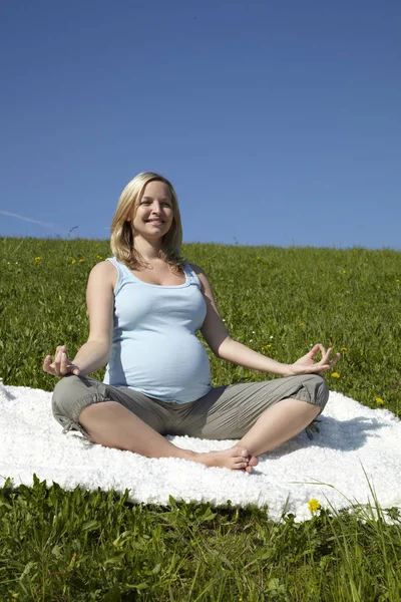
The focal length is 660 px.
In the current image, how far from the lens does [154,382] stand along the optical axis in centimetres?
396

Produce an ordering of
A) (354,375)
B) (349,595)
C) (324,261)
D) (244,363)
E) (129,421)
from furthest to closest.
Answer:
1. (324,261)
2. (354,375)
3. (244,363)
4. (129,421)
5. (349,595)

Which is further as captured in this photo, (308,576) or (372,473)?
(372,473)

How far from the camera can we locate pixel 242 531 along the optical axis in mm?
3018

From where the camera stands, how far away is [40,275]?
366 inches

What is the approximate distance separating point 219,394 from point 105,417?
35.0 inches

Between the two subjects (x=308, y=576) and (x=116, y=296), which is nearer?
(x=308, y=576)

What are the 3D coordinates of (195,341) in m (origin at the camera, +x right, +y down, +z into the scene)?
(-0.03, 0.25, 4.09)

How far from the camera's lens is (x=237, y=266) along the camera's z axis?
35.5ft

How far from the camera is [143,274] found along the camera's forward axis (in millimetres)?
4219

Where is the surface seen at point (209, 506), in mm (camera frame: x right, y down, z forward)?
(39, 936, 3027)

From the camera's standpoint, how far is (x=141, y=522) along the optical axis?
2.85m

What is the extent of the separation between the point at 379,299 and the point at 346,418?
4320mm

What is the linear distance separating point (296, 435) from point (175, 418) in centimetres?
77

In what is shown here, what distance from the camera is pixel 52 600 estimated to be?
235 centimetres

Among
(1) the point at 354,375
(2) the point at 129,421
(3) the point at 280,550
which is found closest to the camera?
(3) the point at 280,550

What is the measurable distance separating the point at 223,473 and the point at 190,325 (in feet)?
3.67

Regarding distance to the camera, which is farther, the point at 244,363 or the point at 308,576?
the point at 244,363

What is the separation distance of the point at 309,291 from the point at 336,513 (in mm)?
6173

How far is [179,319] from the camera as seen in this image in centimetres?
413

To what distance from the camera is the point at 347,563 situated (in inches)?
98.5

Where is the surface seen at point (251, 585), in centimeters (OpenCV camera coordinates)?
(19, 106, 247)

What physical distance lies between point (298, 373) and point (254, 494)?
1.11m
